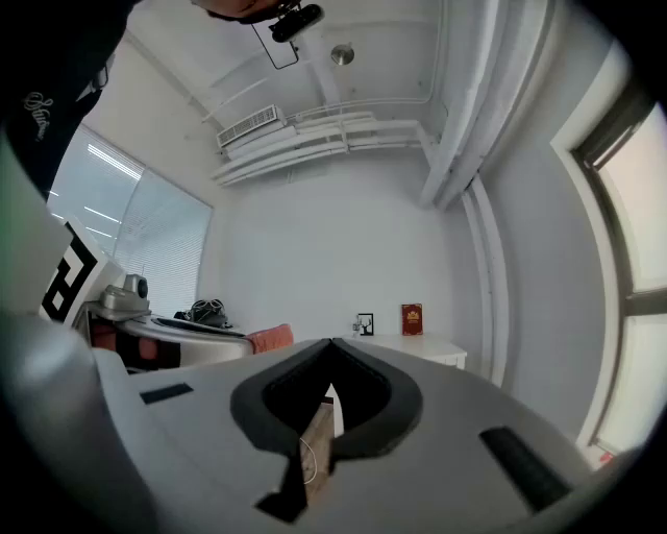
the spot at pixel (412, 177) depth from viewpoint ... 1.52 meters
the spot at pixel (395, 332)/the spot at pixel (270, 257) closer to camera ... the spot at pixel (395, 332)
more remote of the spot at pixel (252, 205) and the spot at pixel (256, 154) ... the spot at pixel (252, 205)
the spot at pixel (256, 154) / the spot at pixel (219, 139) distance ... 0.63 meters
depth reading for the spot at pixel (219, 139) ... 1.39 meters
the spot at pixel (260, 301) depth ... 1.65 meters
